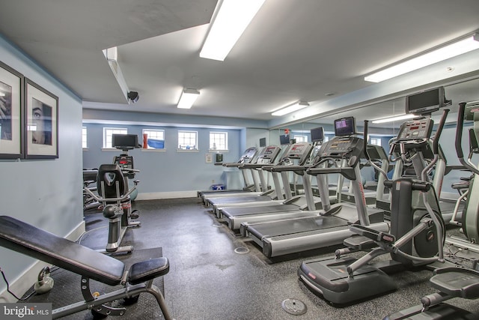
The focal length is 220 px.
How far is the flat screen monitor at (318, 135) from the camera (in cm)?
410.2
